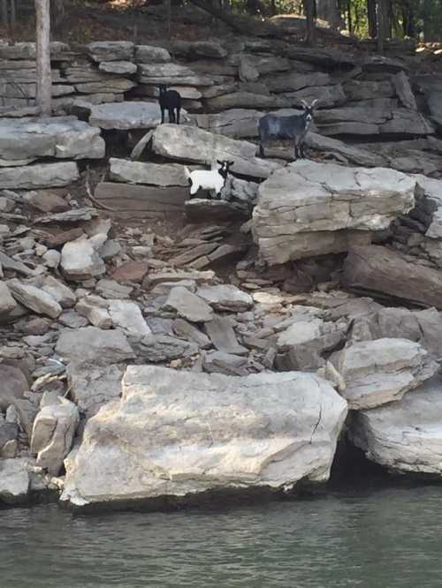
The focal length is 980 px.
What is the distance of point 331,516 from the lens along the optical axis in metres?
11.7

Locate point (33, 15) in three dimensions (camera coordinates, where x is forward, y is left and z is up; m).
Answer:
(29.09, 5.56, 8.25)

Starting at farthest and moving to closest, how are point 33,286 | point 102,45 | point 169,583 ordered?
point 102,45 → point 33,286 → point 169,583

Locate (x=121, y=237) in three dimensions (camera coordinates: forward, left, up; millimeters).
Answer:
(19375, 1959, 1105)

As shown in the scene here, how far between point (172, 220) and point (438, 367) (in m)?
7.29

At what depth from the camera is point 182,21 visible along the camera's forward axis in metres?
31.1

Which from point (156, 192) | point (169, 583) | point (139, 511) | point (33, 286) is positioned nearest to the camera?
point (169, 583)

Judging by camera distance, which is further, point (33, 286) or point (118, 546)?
point (33, 286)

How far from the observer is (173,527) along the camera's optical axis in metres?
11.3

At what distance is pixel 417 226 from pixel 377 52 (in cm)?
1425

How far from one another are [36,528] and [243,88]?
60.0 ft

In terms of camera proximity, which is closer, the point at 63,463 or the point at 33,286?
the point at 63,463

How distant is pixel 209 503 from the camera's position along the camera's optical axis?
39.7 ft

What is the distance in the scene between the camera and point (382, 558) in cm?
1030

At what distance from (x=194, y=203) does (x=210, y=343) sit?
395 centimetres

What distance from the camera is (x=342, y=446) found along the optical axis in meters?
14.1

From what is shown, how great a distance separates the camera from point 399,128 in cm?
2697

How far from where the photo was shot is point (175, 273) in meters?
18.2

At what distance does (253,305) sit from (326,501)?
5924mm

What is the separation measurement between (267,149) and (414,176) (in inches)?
143

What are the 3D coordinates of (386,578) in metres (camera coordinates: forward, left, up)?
(9.77, -1.65, -2.83)

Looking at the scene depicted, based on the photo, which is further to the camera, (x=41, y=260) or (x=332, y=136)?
(x=332, y=136)

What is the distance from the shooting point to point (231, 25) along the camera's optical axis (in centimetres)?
3084
